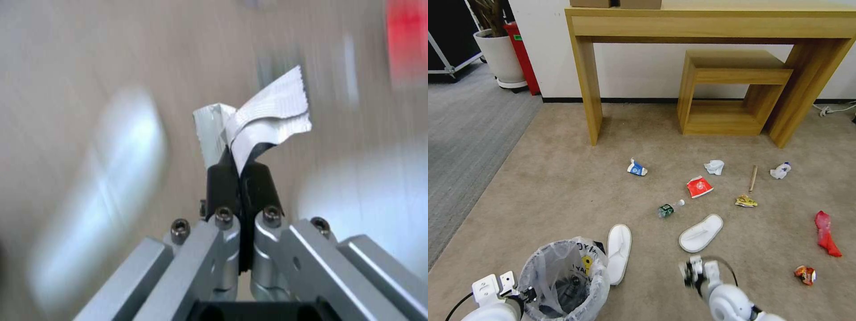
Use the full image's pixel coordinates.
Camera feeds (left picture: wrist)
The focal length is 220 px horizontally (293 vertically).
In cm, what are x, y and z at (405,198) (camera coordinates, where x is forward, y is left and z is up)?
(26.8, -24.0, -3.8)

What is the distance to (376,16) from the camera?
0.455 meters

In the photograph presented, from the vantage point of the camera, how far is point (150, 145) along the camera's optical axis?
0.361m

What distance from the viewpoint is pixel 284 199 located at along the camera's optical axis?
12.60 inches

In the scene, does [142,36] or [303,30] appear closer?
[142,36]

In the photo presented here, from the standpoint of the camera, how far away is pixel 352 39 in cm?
43.8

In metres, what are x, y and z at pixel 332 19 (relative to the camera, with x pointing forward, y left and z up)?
(0.475, -0.263, 0.231)

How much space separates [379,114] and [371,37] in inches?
6.11

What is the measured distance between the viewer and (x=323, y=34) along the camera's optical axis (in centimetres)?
45.8

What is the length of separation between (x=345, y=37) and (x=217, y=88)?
288 mm

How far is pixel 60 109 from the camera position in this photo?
1.155ft

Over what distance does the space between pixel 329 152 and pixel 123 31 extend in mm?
368

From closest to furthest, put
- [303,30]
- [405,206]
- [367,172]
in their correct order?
[405,206] → [367,172] → [303,30]

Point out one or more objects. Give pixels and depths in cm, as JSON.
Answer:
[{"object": "limp silver wrapper", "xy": [268, 124], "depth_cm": 13.7}]

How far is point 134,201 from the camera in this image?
33.7 centimetres

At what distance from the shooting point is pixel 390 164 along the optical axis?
31.8 cm

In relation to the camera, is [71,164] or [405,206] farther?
[71,164]

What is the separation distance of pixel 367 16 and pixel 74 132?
0.602m
